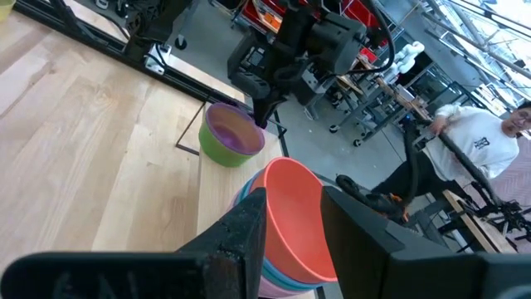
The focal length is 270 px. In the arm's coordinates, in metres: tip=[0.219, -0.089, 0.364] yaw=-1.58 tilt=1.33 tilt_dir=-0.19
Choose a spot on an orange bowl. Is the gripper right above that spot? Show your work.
Orange bowl: pixel (295, 215)
Going straight down, the gripper lands: below the image
Gap right in the image ≈ 0.136 m
Gap up in the image ≈ 0.149 m
Image right, in the arm's axes = (cos(yaw), sin(yaw)) = (cos(-1.58), sin(-1.58)) = (-0.009, -1.000)
Image up, in the arm's axes = (-sin(yaw), cos(yaw)) = (1.000, -0.009)
Move = gap right · image right + gap up · image up = 0.136 · (-0.009, -1.000) + 0.149 · (1.000, -0.009) = (0.148, -0.137) m
New position = tip + move = (0.219, -0.089) + (0.148, -0.137) = (0.367, -0.226) m
Length of the move = √(0.148² + (-0.137)²) = 0.202 m
Lined up (within 0.02 m)? 0.202 ≥ 0.02, so no
